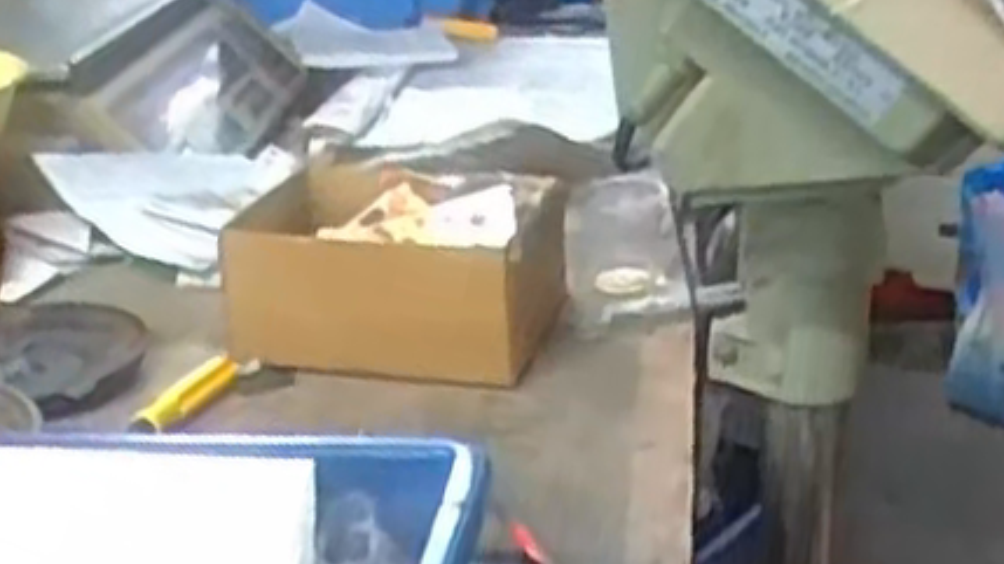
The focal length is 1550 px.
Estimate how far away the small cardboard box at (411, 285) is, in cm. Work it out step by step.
Edge pixels: (219, 261), (567, 290)
Physical span ≈ 17.6 cm
Span in the image = √((567 - 219)² + (290 - 261)²) = 349 px
Distance = focal length · physical span / span in the image = 1550 · 17.6 / 349 = 78.2 cm
